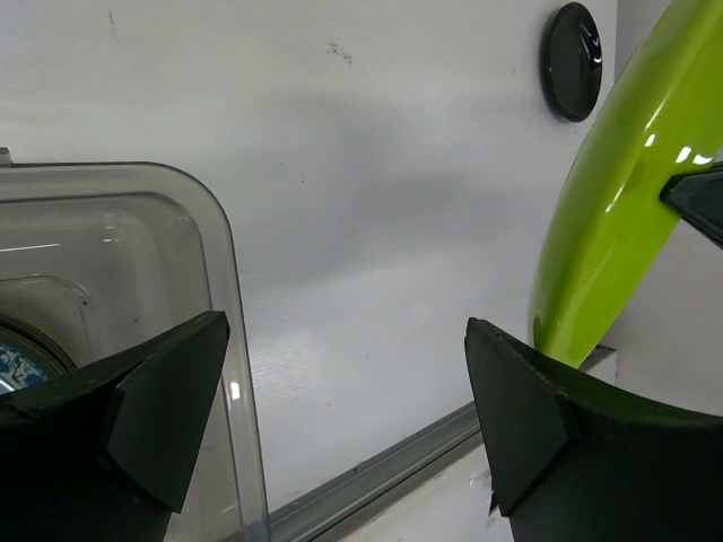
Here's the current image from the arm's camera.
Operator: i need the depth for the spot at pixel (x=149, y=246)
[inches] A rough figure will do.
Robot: 12
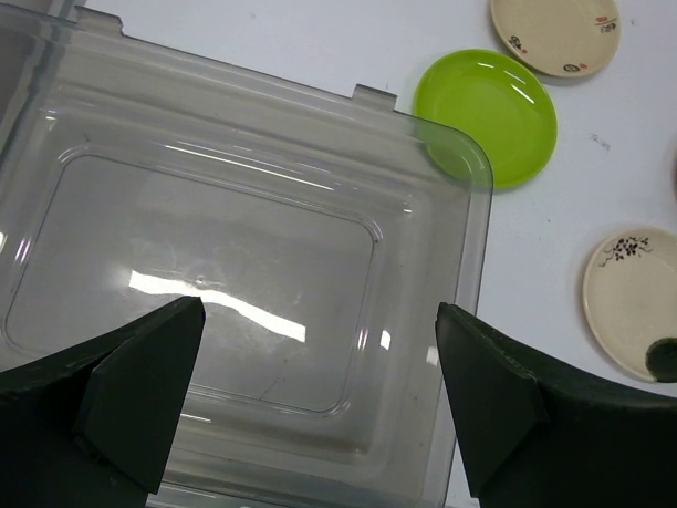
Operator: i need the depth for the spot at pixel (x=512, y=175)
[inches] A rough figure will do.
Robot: 17
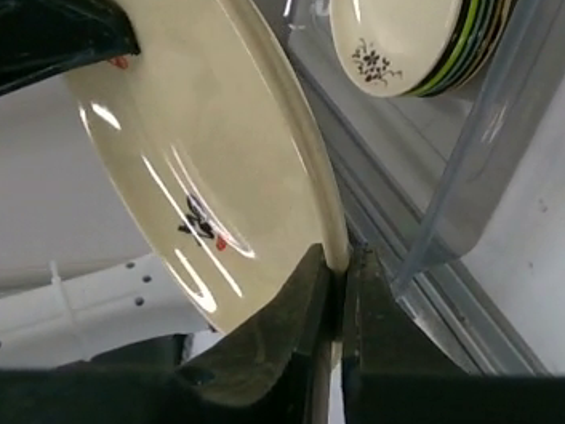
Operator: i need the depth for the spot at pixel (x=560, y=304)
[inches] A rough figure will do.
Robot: 15
